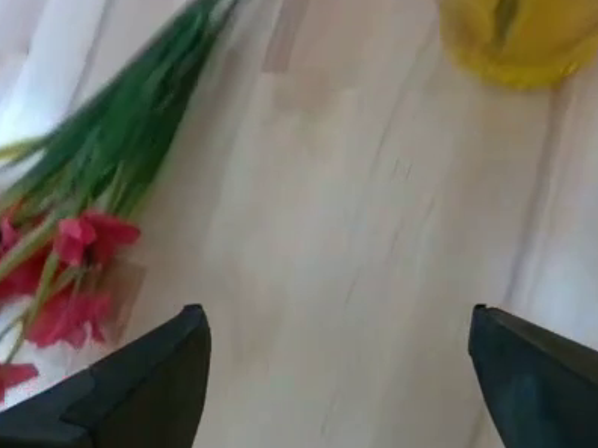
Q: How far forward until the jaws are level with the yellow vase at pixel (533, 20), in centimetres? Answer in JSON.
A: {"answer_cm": 6.9}
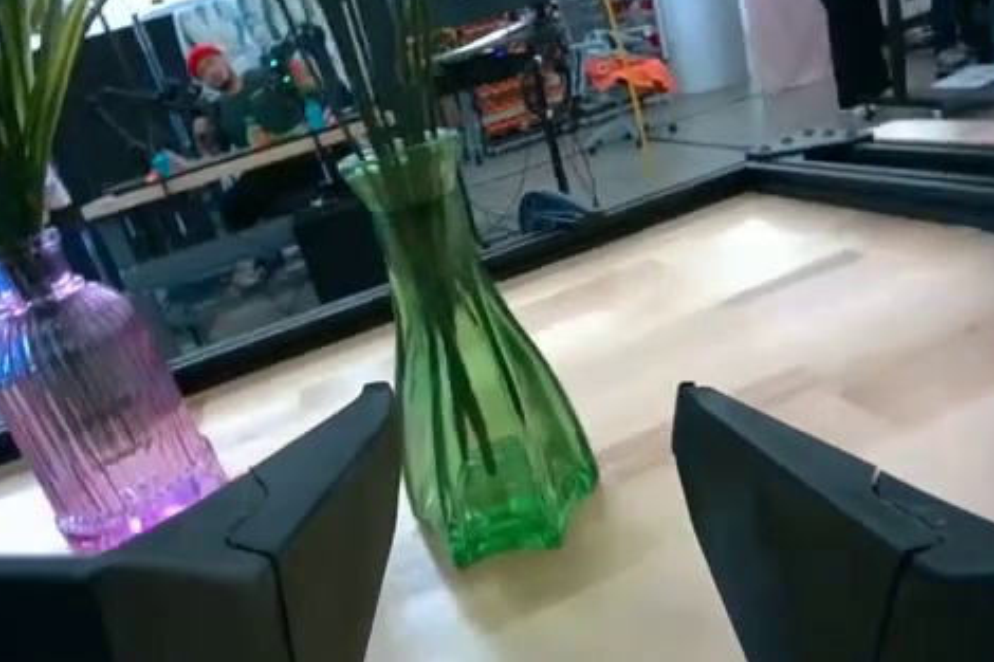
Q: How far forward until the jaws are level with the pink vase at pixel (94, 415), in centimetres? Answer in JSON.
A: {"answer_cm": 12.9}
